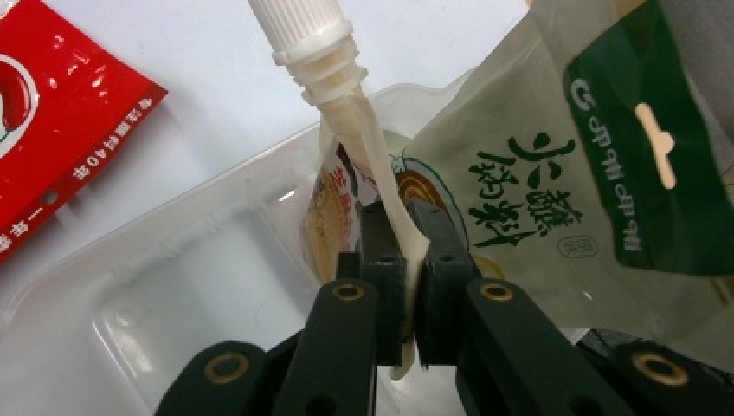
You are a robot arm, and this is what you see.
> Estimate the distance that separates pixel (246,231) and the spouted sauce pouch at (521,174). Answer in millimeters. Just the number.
152
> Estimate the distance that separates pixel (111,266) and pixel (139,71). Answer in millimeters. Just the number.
112
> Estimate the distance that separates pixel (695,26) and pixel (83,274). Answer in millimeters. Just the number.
262
